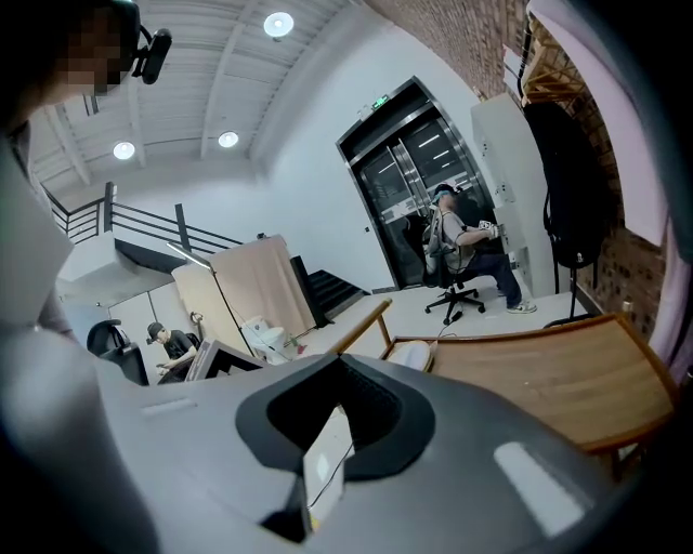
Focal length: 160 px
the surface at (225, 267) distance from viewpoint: 2.19 metres.
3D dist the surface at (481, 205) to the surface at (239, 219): 5.34 metres.
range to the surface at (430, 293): 2.38 metres.
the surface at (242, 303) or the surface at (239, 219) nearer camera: The surface at (242, 303).
